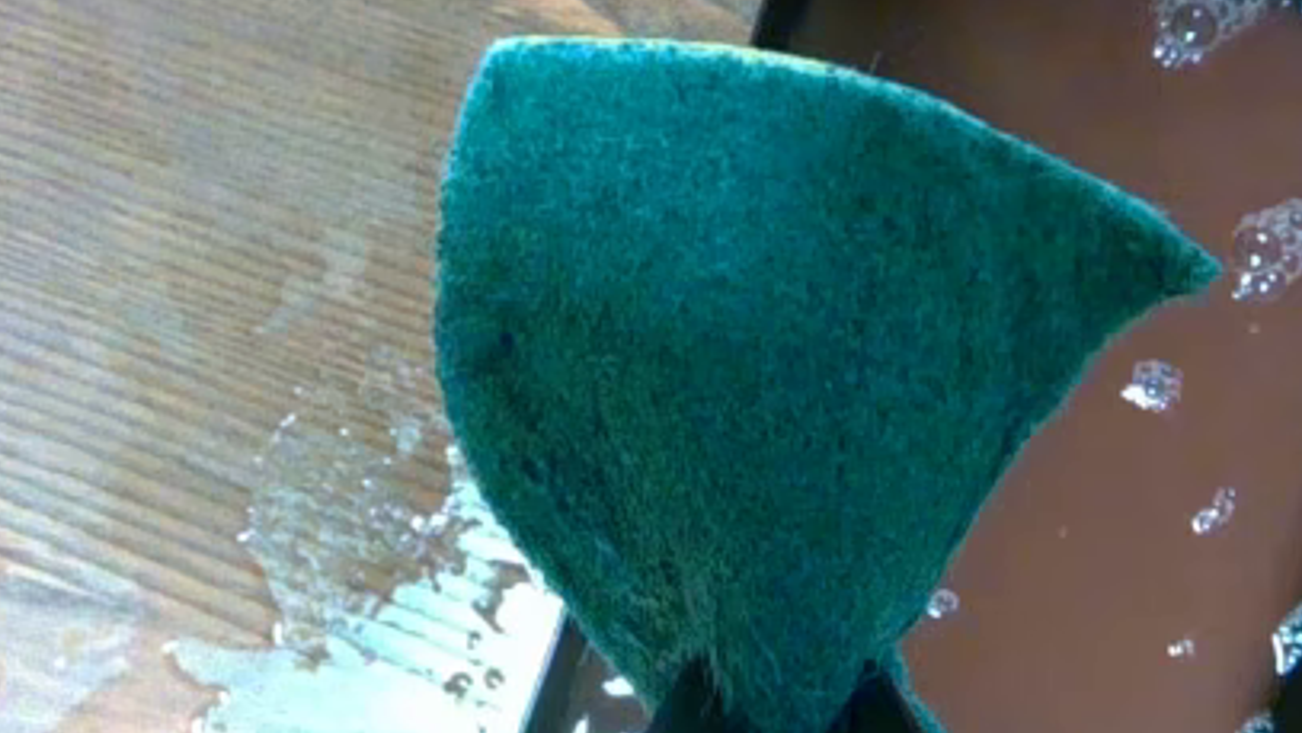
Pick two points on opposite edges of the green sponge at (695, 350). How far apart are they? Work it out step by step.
Actual span ≈ 5.6 cm
Endpoints: (527, 553), (912, 90)
Apparent span = √((912 − 527)² + (553 − 90)²) = 602 px
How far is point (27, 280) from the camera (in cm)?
26.9
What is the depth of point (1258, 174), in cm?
26.2
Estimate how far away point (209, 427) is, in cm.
27.3
